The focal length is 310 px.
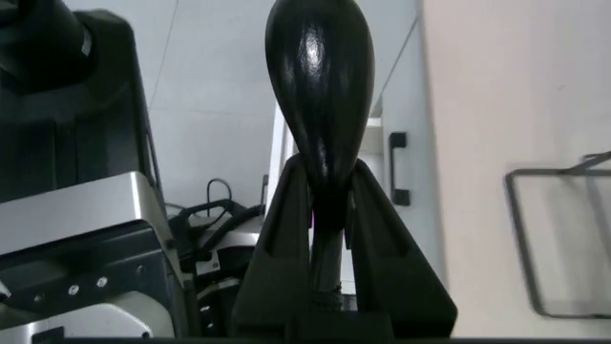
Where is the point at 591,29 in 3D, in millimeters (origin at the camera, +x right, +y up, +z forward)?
(281, 140, 295)

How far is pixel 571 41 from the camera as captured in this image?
0.953ft

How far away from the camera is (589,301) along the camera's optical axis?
22.2 centimetres

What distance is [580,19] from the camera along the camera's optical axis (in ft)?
0.977

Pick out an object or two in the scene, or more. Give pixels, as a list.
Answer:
- black spoon (320, 77)

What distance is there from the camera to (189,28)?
1.381 meters

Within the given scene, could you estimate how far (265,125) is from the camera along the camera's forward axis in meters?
1.194

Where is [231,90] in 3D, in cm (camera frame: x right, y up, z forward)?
(-28.6, 33.8, 126.3)

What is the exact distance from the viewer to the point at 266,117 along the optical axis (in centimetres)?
120.3

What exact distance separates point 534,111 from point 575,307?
0.160m

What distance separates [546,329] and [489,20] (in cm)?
27.4

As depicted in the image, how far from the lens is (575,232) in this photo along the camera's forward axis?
0.774 ft

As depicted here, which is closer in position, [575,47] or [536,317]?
[536,317]

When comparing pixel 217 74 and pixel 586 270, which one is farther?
pixel 217 74

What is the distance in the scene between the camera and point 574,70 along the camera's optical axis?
0.925 feet

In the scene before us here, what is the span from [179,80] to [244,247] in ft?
2.753

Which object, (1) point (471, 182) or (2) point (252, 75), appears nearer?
(1) point (471, 182)

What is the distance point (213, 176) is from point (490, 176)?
41.00 inches
